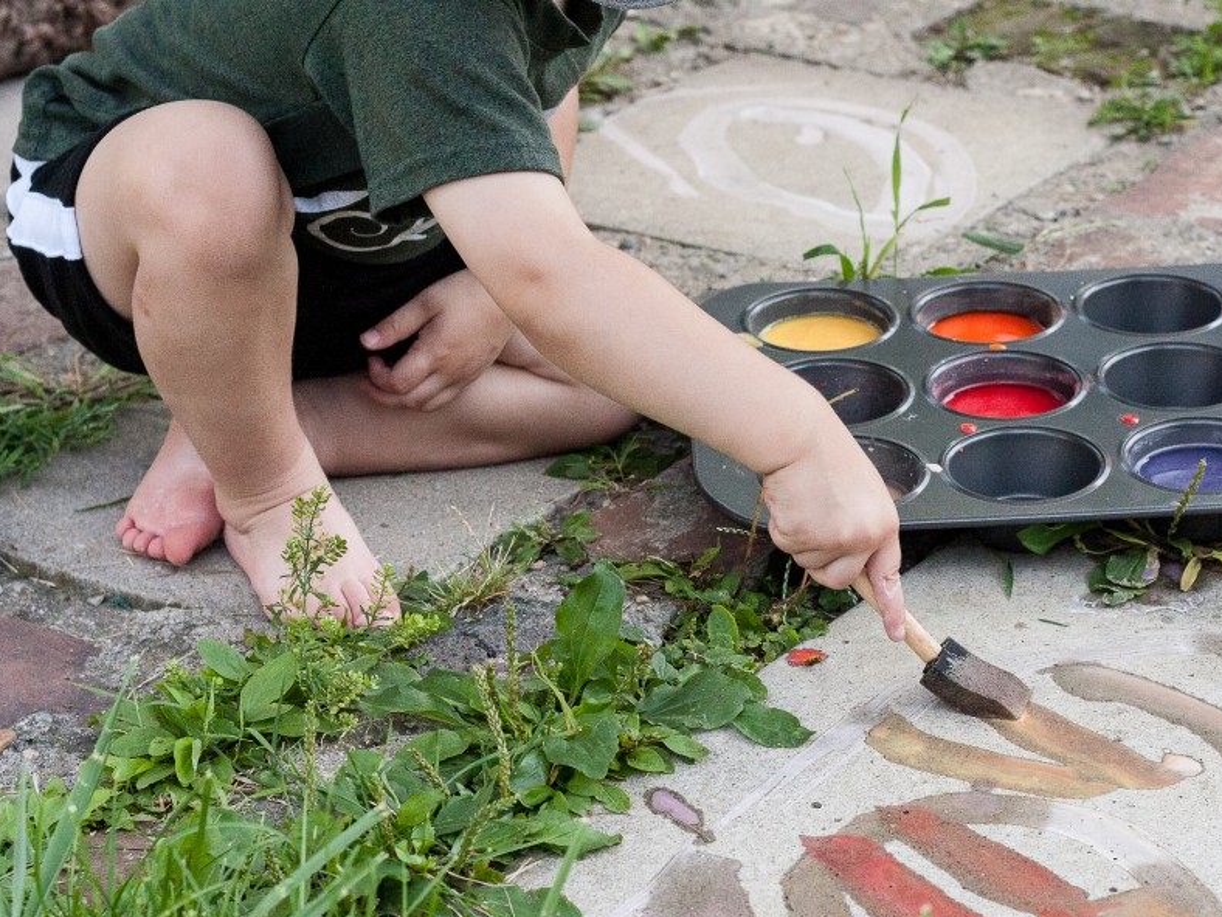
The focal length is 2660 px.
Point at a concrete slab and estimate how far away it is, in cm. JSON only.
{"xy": [214, 581], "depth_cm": 115.6}
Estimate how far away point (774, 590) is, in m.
1.130
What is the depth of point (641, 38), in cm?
170.0
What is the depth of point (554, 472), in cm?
121.8
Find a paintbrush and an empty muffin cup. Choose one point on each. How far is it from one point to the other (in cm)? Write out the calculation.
Paintbrush: pixel (960, 671), depth ≈ 103.6 cm
Empty muffin cup: pixel (1025, 464), depth ≈ 117.9 cm
Difference across the image ≈ 9.4 cm
Depth difference = 117.9 - 103.6 = 14.3 cm
Total distance = √(difference across the image² + depth difference²) = √(9.4² + 14.3²) = 17.1 cm
